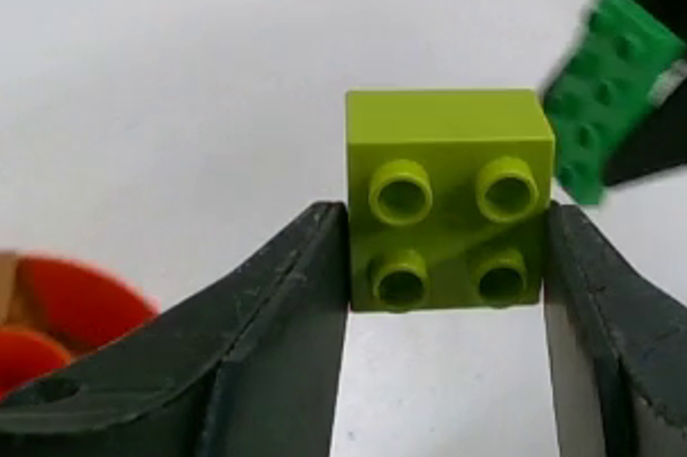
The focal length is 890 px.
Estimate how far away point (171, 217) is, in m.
0.500
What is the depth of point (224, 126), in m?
0.549
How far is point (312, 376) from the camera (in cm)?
11.2
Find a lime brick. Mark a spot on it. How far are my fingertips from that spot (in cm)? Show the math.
Where the fingertips would meet: at (442, 223), depth ~ 14.9 cm
Lime brick: at (449, 164), depth ~ 13.5 cm
Forward = object depth - fingertip depth = 13.5 - 14.9 = -1.4 cm
Right of the fingertips ~ 0.2 cm
Down from the fingertips ~ -1.0 cm
Total distance = sqrt(forward**2 + right**2 + down**2) = sqrt((-1.4)**2 + 0.2**2 + (-1.0)**2) = 1.7 cm
